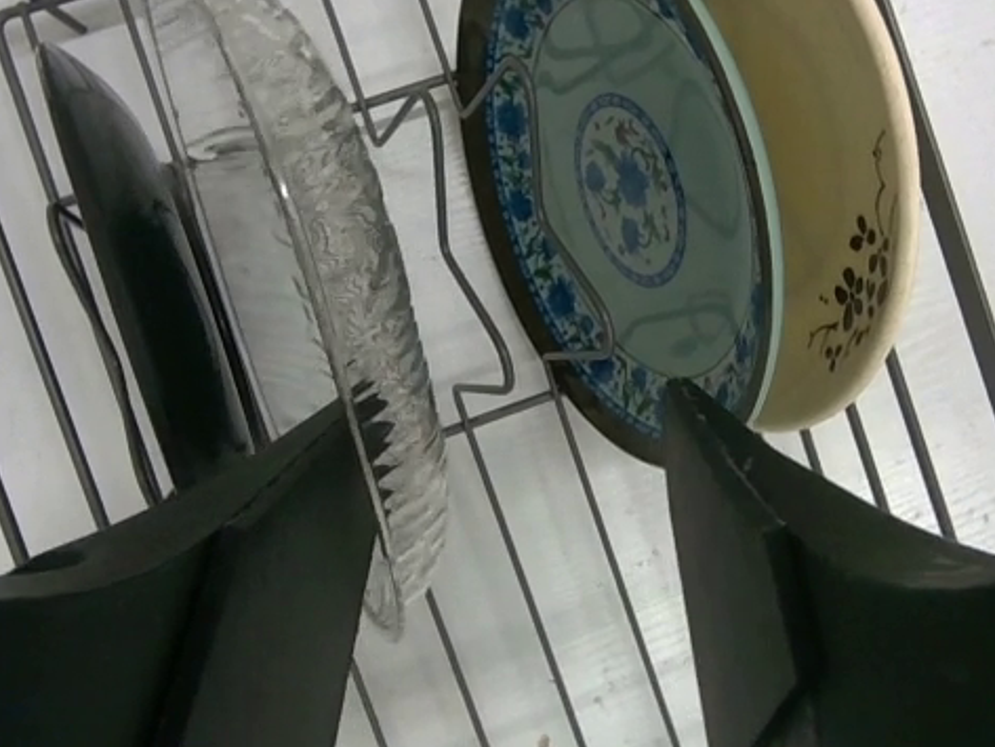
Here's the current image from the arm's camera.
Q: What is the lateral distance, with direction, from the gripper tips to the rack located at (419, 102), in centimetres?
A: 4 centimetres to the left.
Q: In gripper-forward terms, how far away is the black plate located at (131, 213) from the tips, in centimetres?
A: 3 centimetres.
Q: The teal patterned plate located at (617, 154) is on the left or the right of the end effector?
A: Right.
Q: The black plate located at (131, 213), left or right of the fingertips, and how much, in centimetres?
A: 7 centimetres to the left.
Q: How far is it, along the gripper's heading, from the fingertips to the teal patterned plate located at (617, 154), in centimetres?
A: 9 centimetres.
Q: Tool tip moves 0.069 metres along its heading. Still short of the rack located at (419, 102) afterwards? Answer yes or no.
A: Yes.
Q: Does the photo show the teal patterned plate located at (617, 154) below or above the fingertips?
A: Above.
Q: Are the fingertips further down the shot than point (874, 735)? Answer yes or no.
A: No.
